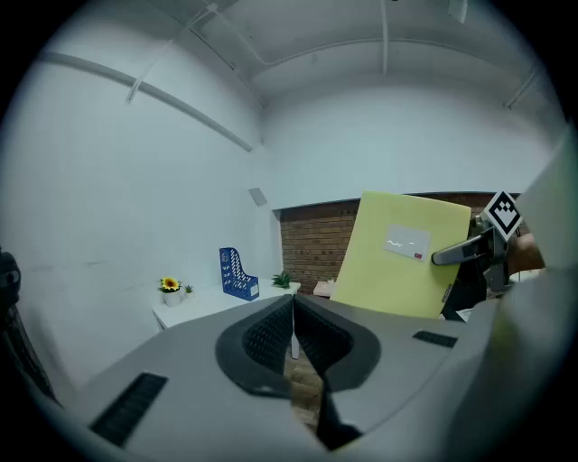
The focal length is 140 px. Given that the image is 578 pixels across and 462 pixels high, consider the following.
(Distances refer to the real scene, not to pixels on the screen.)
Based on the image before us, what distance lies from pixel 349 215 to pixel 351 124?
997 mm

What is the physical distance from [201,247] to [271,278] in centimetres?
79.8

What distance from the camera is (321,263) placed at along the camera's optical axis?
1.432 m

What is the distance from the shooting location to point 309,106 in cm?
134.8

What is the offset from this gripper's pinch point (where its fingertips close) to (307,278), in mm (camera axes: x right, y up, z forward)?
(205, -507, 1382)

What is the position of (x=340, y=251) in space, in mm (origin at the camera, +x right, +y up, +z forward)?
(539, -228, 1348)

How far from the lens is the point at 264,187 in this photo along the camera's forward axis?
55.58 inches

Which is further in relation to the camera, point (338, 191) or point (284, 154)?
point (284, 154)

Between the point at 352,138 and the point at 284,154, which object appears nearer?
the point at 352,138

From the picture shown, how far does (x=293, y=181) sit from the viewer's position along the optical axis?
1.392 metres

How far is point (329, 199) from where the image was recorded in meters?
1.270

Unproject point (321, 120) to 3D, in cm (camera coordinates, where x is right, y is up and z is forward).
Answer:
(36.6, 124.0, 128.2)

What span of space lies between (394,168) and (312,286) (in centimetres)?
148.7

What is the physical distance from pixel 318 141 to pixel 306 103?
2.221ft

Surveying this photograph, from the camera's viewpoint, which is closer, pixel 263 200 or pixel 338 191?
pixel 338 191

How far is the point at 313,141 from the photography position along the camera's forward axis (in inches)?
51.62

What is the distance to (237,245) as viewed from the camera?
1.209 metres

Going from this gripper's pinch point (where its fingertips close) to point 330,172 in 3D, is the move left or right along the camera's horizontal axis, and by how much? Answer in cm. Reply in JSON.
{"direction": "right", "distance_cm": 40.1}

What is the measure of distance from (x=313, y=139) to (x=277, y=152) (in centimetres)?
43.4

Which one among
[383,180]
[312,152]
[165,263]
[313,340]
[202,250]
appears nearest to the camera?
[313,340]

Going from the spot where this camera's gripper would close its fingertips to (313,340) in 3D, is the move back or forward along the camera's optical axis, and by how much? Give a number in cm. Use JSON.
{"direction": "back", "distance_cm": 3.3}

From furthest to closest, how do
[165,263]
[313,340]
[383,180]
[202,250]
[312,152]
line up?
[312,152] > [383,180] > [202,250] > [165,263] > [313,340]

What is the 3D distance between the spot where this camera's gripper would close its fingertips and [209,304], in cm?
80.3

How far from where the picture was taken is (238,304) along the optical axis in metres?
0.686

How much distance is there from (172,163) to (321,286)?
5.314ft

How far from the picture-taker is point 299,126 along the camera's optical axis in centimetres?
137.1

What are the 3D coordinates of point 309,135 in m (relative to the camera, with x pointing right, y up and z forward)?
(0.227, 1.040, 1.328)
